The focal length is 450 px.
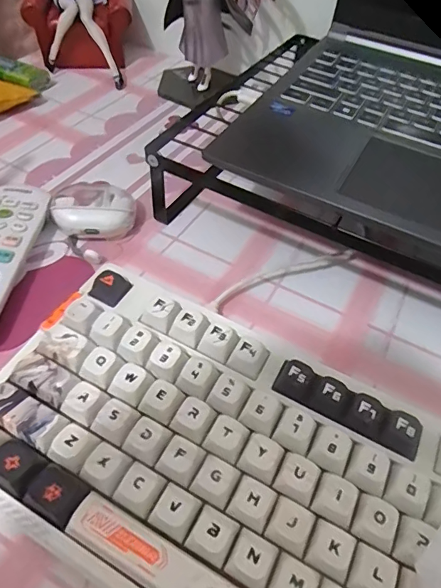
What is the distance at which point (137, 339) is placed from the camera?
0.250m

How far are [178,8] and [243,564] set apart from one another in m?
0.476

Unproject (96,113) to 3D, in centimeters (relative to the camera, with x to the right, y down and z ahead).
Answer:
(-13.1, -19.2, 46.3)

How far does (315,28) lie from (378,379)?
0.375m

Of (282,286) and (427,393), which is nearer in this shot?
(427,393)

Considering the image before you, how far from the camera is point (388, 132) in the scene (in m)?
0.300

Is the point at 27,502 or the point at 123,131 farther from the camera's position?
the point at 123,131

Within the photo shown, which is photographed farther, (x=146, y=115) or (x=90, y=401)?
(x=146, y=115)

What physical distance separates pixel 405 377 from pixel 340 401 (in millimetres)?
80

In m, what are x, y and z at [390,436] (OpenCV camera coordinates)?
(0.083, 0.069, 0.223)

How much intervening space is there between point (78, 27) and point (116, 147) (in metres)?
0.165

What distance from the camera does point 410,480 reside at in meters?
0.209

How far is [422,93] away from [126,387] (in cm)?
30.9

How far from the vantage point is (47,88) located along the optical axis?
18.83 inches

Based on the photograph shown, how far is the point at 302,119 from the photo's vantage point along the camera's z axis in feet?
1.004

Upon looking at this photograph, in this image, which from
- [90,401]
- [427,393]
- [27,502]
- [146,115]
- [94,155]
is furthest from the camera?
[146,115]

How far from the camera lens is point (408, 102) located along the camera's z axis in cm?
32.6

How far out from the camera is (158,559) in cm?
19.4

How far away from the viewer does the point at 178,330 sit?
0.256m

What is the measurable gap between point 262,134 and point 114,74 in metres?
0.289

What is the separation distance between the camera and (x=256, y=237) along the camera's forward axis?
353 mm

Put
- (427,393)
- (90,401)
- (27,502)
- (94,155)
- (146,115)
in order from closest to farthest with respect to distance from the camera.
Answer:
(27,502) < (90,401) < (427,393) < (94,155) < (146,115)

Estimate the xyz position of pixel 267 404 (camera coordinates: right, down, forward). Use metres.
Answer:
(0.024, 0.054, 0.230)
